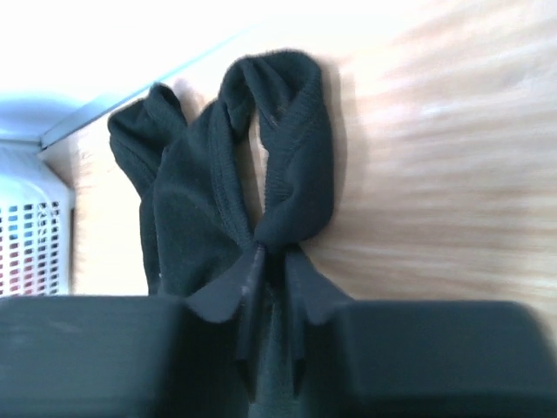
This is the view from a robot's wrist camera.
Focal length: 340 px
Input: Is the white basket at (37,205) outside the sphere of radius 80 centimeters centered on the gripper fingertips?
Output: No
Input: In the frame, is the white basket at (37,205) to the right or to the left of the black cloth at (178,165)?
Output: Left
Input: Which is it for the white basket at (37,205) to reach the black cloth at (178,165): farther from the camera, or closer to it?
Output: Closer
